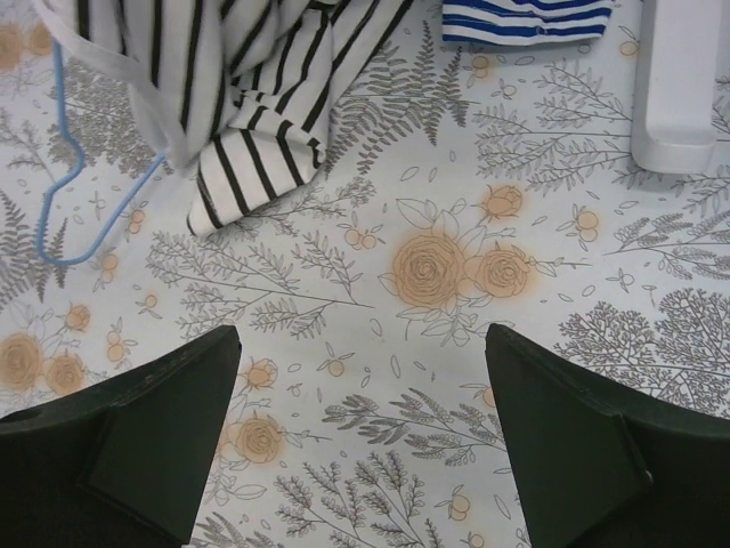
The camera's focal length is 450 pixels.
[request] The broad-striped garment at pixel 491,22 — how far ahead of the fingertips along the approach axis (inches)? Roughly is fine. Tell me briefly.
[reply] About 7 inches.
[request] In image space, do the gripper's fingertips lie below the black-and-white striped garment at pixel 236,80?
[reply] Yes.
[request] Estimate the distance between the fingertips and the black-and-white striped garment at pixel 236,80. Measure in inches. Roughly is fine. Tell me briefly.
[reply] 8 inches, roughly.
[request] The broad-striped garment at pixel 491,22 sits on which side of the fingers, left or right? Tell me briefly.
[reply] My answer: right.
